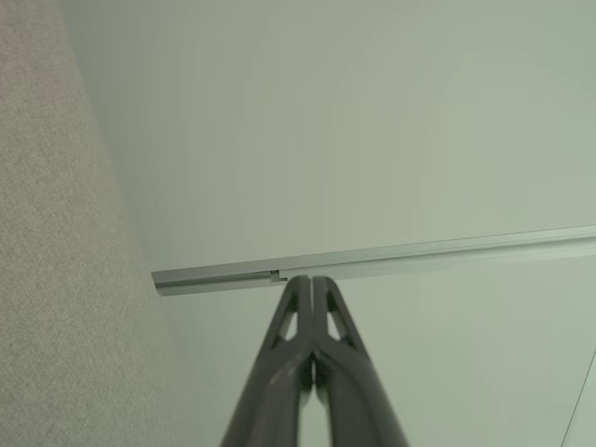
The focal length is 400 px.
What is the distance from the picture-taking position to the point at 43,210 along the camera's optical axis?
0.27m

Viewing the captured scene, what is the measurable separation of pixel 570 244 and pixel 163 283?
33.13 inches

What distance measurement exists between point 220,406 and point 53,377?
80.2 centimetres

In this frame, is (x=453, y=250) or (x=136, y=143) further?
(x=453, y=250)

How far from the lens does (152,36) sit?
621mm

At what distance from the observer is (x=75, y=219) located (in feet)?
1.00

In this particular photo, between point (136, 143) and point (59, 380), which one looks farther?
point (136, 143)

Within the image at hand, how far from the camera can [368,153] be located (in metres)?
0.71

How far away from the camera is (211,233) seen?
2.510 feet

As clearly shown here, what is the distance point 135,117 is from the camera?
2.187 ft

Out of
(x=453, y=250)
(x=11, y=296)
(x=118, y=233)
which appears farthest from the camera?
(x=453, y=250)

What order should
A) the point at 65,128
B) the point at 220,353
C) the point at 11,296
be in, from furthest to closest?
the point at 220,353
the point at 65,128
the point at 11,296

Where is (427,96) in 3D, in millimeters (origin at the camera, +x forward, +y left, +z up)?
(674, -215, 211)

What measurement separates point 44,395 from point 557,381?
3.836 feet

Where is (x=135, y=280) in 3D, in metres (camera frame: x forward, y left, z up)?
(0.404, 0.162, -0.058)

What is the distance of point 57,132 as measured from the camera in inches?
11.92

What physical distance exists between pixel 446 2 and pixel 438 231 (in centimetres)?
39.1

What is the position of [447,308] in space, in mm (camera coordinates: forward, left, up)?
(865, -334, -189)

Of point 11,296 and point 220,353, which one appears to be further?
point 220,353

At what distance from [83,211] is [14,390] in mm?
148

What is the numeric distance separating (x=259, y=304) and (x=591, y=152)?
70.7cm

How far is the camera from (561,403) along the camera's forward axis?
1.02 metres

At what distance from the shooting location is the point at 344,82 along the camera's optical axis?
0.66 m
